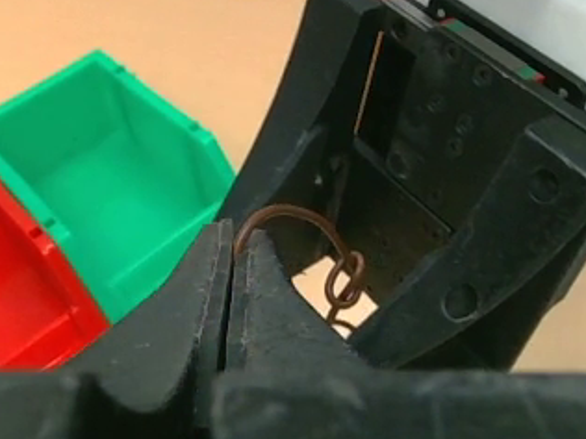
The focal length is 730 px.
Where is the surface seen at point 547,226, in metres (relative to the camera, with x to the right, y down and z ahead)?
(0.055, 0.001, 0.159)

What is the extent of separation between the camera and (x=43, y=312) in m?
0.487

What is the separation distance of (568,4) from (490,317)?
81mm

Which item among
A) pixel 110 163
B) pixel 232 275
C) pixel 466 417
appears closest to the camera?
pixel 466 417

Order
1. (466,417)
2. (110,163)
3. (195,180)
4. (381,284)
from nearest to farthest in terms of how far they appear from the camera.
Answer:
(466,417), (381,284), (195,180), (110,163)

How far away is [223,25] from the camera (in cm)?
67.6

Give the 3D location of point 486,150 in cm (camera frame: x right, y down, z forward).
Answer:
(4.9, -1.8, 18.5)

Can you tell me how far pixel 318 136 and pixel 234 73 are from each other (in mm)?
450

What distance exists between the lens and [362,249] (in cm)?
23.5

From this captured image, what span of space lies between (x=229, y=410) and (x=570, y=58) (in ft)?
0.527

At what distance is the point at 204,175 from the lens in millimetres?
495

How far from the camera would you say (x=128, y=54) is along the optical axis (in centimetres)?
65.8

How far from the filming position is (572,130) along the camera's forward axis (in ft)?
0.527

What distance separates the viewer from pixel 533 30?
0.175 m

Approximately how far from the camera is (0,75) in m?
0.655

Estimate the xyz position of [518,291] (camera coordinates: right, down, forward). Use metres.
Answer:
(0.056, 0.018, 0.184)

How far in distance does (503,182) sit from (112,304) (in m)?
0.326

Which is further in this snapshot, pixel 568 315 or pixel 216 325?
pixel 568 315

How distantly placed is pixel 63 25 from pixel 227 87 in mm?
202

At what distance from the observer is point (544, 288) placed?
179 mm

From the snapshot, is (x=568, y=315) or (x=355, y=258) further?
(x=568, y=315)

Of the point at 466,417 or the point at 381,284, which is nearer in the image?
the point at 466,417

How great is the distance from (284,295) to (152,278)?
366mm
